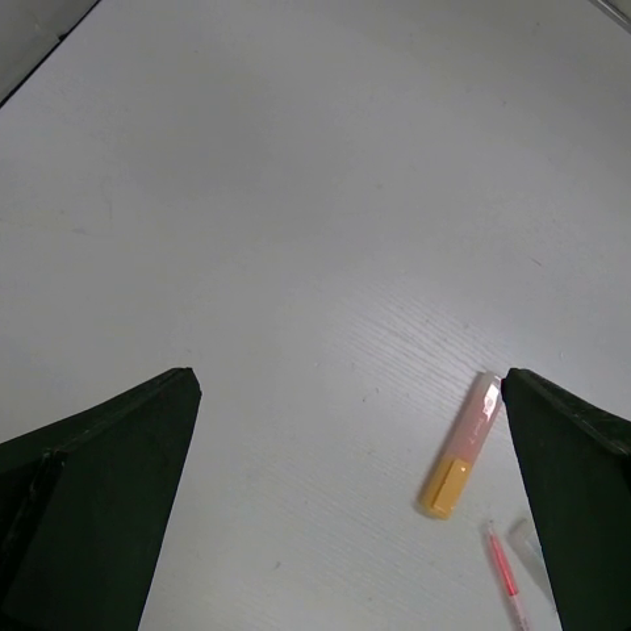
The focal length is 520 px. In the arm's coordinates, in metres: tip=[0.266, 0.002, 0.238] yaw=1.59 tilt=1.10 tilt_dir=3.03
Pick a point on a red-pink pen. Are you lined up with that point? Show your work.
Red-pink pen: at (500, 558)
Where the gripper would land, going straight down: (281, 406)
Offset right in the image ≈ 0.167 m
Offset up in the image ≈ -0.112 m
Image right, in the arm's axes = (cos(yaw), sin(yaw)) = (cos(1.59), sin(1.59)) = (-0.019, 1.000)
Image up, in the arm's axes = (-sin(yaw), cos(yaw)) = (-1.000, -0.019)
Move = offset right · image right + offset up · image up = 0.167 · (-0.019, 1.000) + (-0.112) · (-1.000, -0.019) = (0.109, 0.169) m
New position = tip + move = (0.266, 0.002) + (0.109, 0.169) = (0.375, 0.171) m
Length of the move = √(0.109² + 0.169²) = 0.201 m
Lined up (within 0.02 m)? 0.201 ≥ 0.02, so no
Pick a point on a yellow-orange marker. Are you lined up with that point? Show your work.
Yellow-orange marker: at (450, 476)
Where the gripper would land, going straight down: (281, 406)
Offset right in the image ≈ 0.124 m
Offset up in the image ≈ -0.050 m
Image right, in the arm's axes = (cos(yaw), sin(yaw)) = (cos(1.59), sin(1.59)) = (-0.019, 1.000)
Image up, in the arm's axes = (-sin(yaw), cos(yaw)) = (-1.000, -0.019)
Move = offset right · image right + offset up · image up = 0.124 · (-0.019, 1.000) + (-0.050) · (-1.000, -0.019) = (0.048, 0.125) m
New position = tip + move = (0.266, 0.002) + (0.048, 0.125) = (0.314, 0.127) m
Length of the move = √(0.048² + 0.125²) = 0.134 m
Lined up (within 0.02 m)? 0.134 ≥ 0.02, so no
